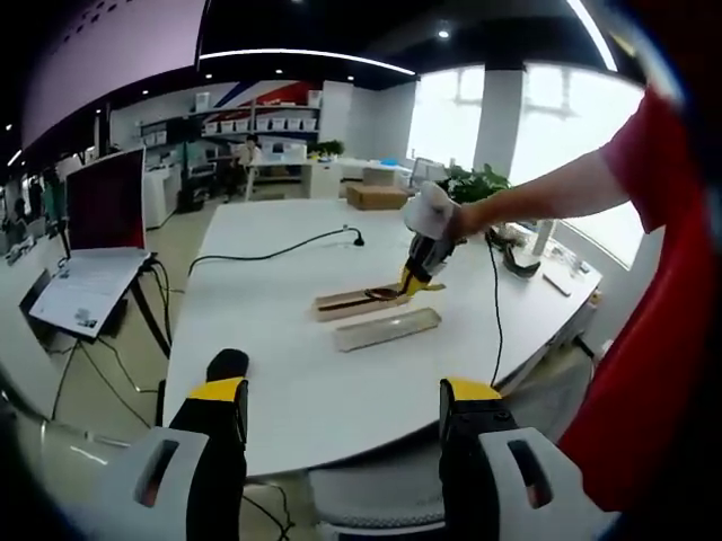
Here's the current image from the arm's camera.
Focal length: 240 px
Which lies at a shorter distance from the camera: the spoon seen at (389, 293) or the surface at (253, 325)?
Answer:
the surface at (253, 325)
What's the length of the vector from the surface at (211, 304) to the translucent lid seen at (387, 328) in centimeters?
Answer:
approx. 39.4 cm
State how much farther from the camera the surface at (244, 204) is than the translucent lid seen at (387, 328). I need it in centimeters.
Answer:
approx. 61.9 cm
In terms of depth, which comes first from the camera: the surface at (269, 215) or the surface at (194, 97)?
Answer:
the surface at (269, 215)
The surface at (392, 127) — depth in centimeters?
Answer:
approx. 466.9 cm
